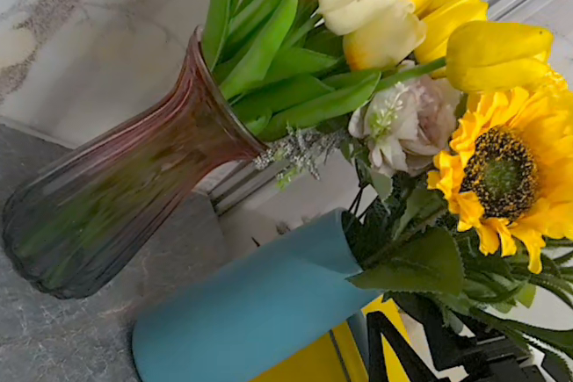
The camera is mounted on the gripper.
- To bring the blue vase at pixel [232, 324] horizontally closer to the sunflower at pixel [514, 167], is moving it rightward in the image the wrong way?
= no
- If this photo were rotated a quarter turn clockwise, which part would the sunflower at pixel [514, 167] end up in, top or bottom?
= bottom
- Rotate this image 180 degrees: would the sunflower at pixel [514, 167] then appear higher than the blue vase at pixel [232, 324]?
= no
- In top-left-origin pixel coordinates, is the y of the sunflower at pixel [514, 167] minus the y of the blue vase at pixel [232, 324] positive or negative?
= negative
